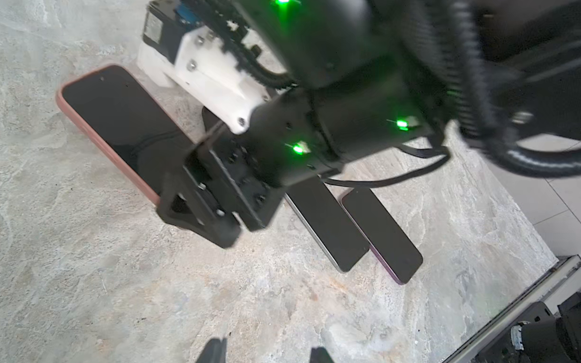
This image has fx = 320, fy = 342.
### Pixel column 489, row 302 nearer to the lens than pixel column 209, row 178? Write 1 for yes and 0 for no.
0

### Pixel column 91, row 163 nearer to the lens than pixel column 295, row 141? Write 1 for yes and 0 for no.
0

### Pixel column 507, row 2 nearer to the lens than pixel column 181, row 164? Write 1 for yes and 0 for no.
1

### Distance, pixel column 181, row 164 to pixel column 507, row 2? No need to be exact.
17 cm

### Give me the range from the camera to pixel column 154, row 281. No need to be exact.
34 cm

### Determine the distance from pixel column 209, row 178 to pixel column 154, row 281. No need to be exact.
20 cm

